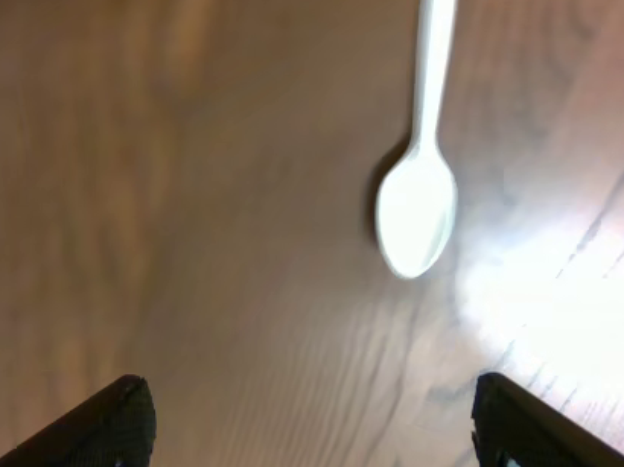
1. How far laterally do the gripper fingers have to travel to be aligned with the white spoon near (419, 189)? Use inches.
2.3 in to the right
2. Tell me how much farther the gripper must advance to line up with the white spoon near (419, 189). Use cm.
16.9 cm
